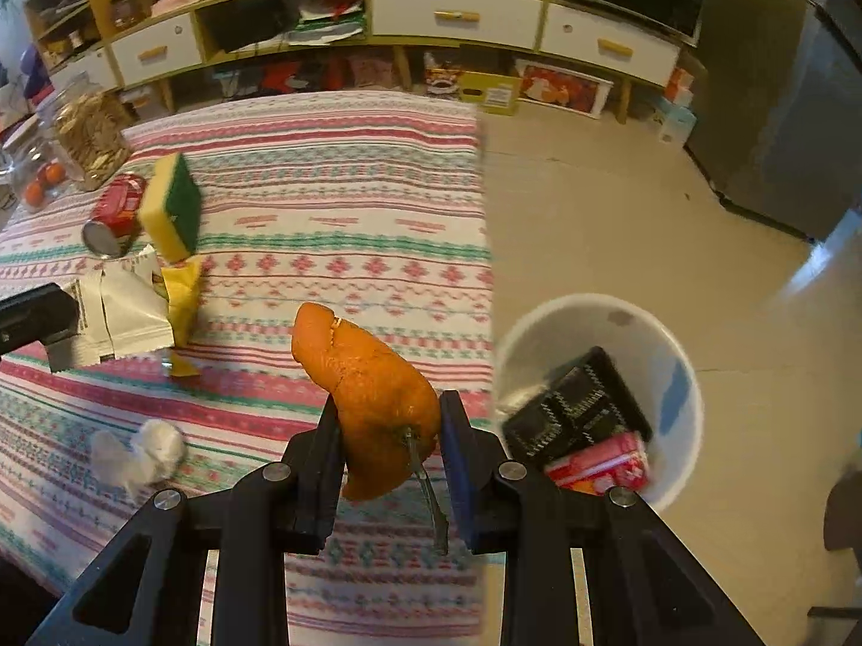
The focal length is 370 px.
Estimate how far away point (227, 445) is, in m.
0.198
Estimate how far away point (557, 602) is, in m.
0.041
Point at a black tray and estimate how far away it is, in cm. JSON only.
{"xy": [573, 415], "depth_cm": 29.6}
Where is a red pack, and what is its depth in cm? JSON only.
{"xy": [603, 466], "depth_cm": 23.2}
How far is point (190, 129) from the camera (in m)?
0.392
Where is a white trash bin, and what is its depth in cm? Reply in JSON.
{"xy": [675, 367], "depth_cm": 24.0}
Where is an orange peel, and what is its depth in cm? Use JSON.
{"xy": [369, 373], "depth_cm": 10.8}
